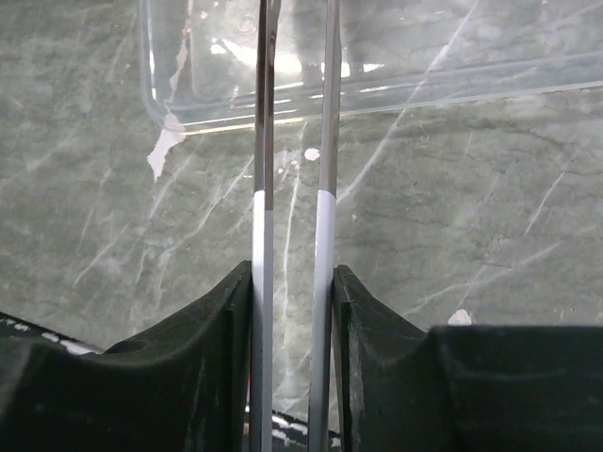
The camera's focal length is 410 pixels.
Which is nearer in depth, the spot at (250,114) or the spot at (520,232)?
spot at (520,232)
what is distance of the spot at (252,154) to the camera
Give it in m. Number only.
0.213
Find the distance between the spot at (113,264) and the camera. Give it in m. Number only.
0.236
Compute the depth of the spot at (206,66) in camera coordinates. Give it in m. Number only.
0.219
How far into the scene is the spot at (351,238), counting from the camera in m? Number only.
0.202
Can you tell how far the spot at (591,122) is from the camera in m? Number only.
0.175
